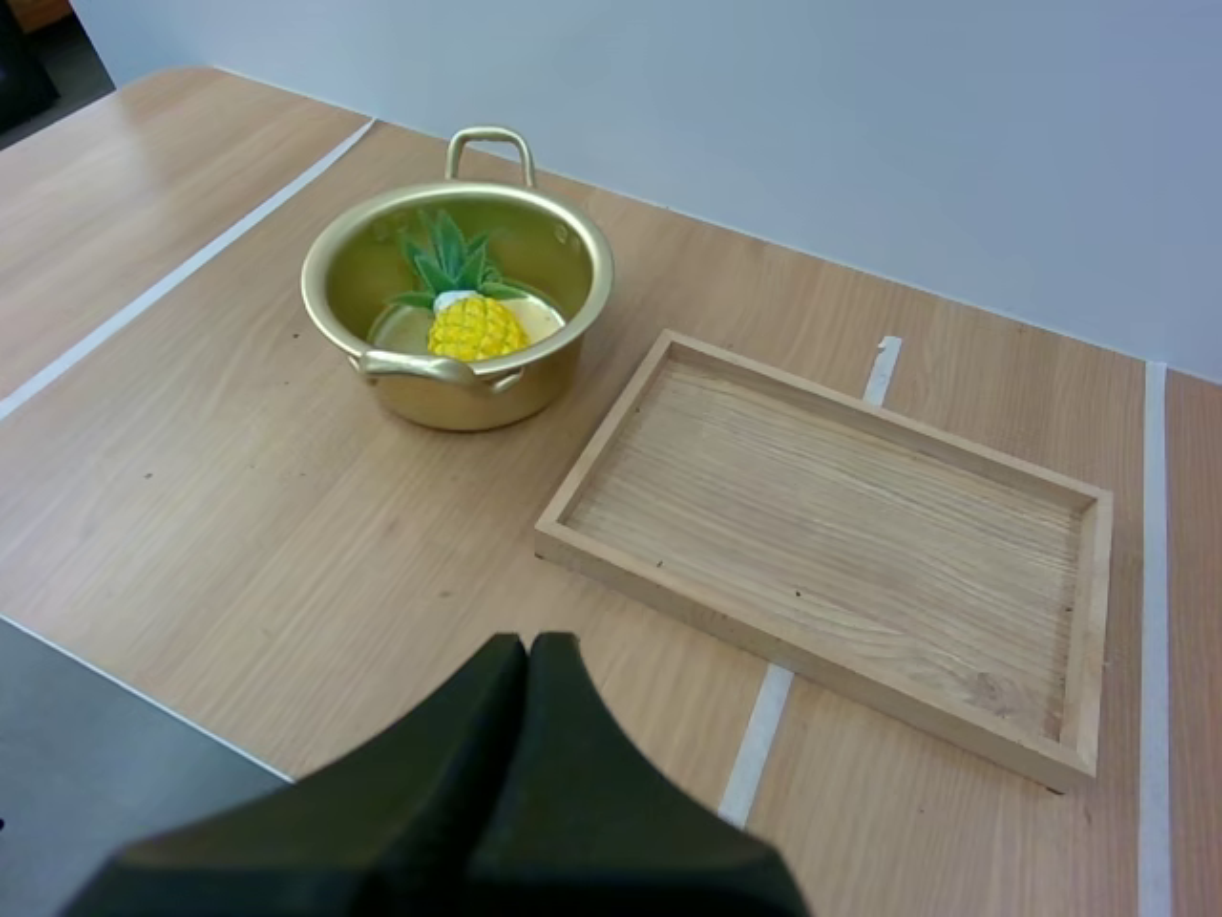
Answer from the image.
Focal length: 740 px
Imagine someone sliding the pineapple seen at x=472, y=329 over to the wooden tray seen at x=884, y=554. Right or left, in the image?
right
Moving the pot seen at x=545, y=247 horizontally to reach the wooden tray seen at x=884, y=554: right or left?
right
To get the pineapple onto the wooden tray seen at x=884, y=554, is the required image direction down or up?
down
Answer up or down. In the frame, which way is the pot seen at x=545, y=247 from the wooden tray seen at x=884, y=554?
up
